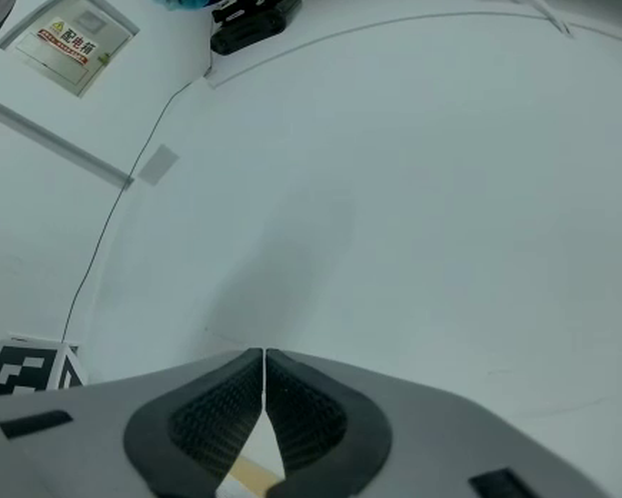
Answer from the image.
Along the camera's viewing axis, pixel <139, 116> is 70.5 cm out.
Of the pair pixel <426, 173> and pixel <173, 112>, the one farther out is pixel <173, 112>.
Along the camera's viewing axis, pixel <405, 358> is 35.0 cm out.
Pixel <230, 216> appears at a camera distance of 58.1 cm.
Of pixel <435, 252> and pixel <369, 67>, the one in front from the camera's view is pixel <435, 252>.
